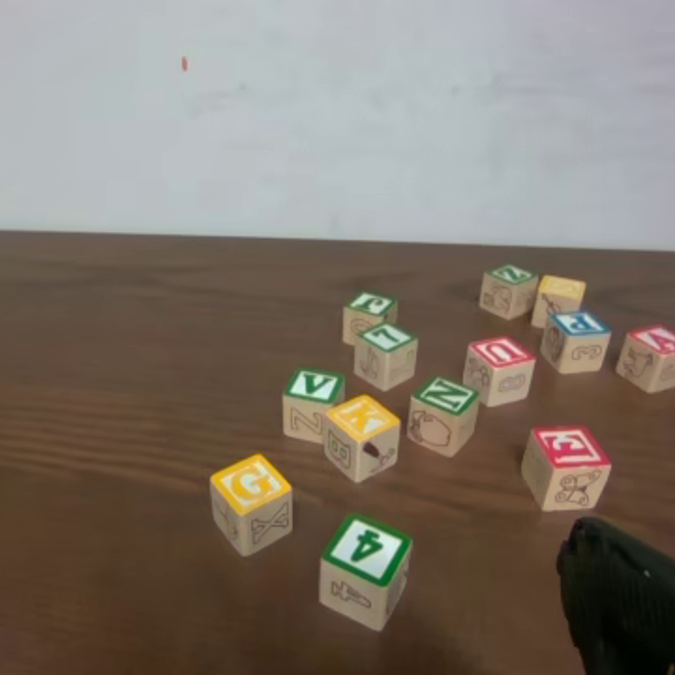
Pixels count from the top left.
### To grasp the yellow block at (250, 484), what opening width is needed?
2.7 centimetres

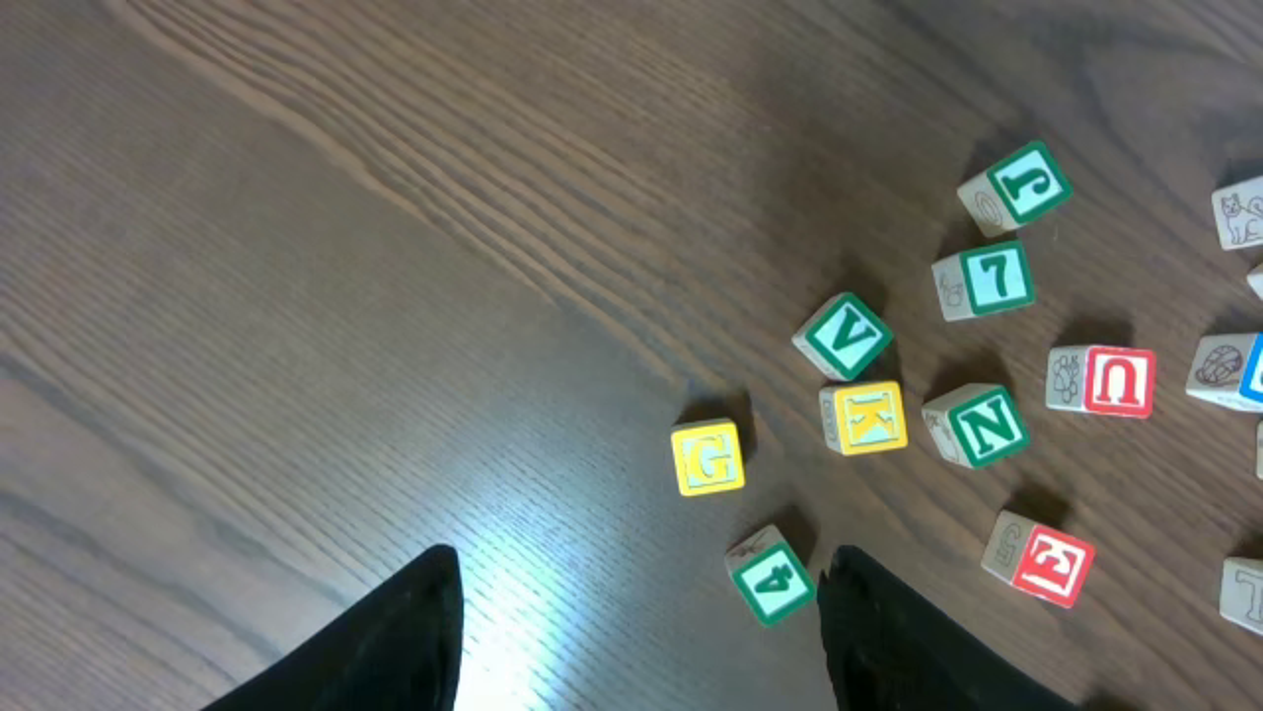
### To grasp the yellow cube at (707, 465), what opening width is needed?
2.9 centimetres

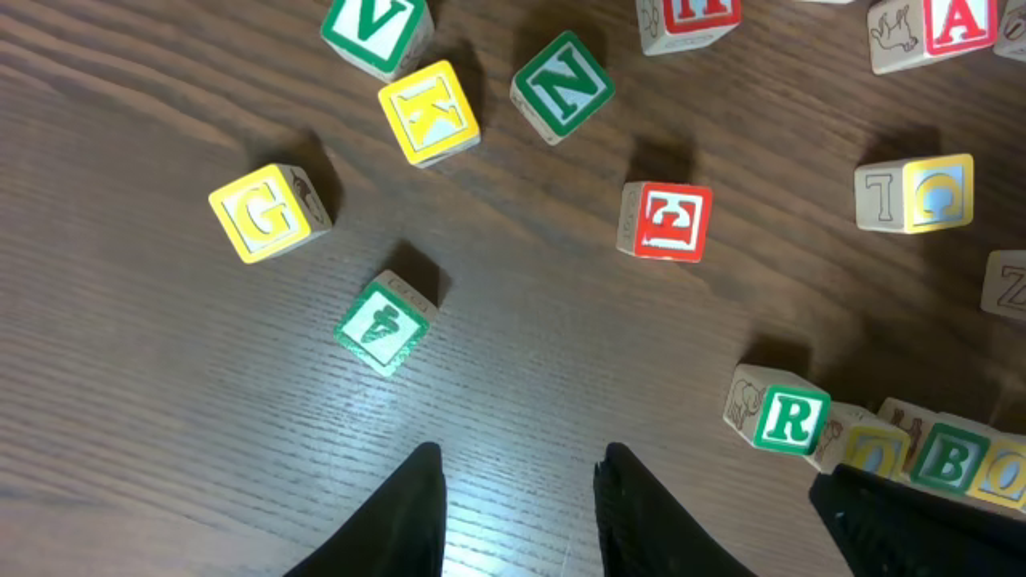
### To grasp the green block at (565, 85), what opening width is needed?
3.2 centimetres

